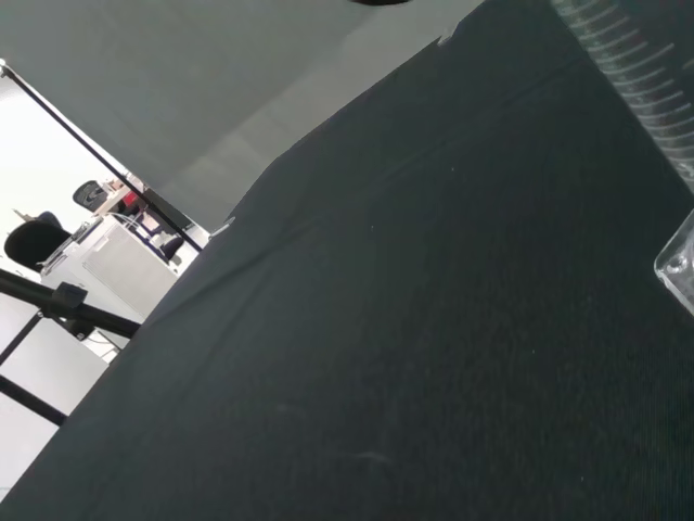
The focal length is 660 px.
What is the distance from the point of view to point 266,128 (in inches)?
82.28

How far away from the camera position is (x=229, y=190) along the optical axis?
2381mm

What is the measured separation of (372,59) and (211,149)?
0.730 metres

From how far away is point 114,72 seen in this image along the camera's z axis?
215.1 cm

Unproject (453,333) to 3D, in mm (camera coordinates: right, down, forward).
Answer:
(42, 29, 268)

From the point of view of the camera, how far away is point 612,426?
0.585 ft

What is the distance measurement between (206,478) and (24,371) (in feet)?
7.322

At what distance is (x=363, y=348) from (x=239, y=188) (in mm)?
2099

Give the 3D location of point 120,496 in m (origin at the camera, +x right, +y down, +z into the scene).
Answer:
(-0.135, 0.139, 0.395)

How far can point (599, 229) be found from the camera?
25.0cm

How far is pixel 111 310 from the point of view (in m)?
2.654

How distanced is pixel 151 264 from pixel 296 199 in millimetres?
2271

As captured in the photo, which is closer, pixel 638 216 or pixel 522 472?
pixel 522 472

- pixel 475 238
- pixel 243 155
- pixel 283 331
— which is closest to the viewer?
pixel 475 238

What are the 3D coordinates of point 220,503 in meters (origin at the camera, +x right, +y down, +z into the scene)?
(-0.058, 0.109, 0.301)

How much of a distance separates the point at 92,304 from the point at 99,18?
1.135m

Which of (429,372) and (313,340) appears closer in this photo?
(429,372)

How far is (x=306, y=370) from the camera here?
341 mm

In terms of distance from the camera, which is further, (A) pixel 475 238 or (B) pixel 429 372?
(A) pixel 475 238

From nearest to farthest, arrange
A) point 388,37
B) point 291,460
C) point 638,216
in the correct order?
point 638,216, point 291,460, point 388,37

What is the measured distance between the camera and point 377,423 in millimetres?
258

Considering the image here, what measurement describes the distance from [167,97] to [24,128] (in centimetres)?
505.9

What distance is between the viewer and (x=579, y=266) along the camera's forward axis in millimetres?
242
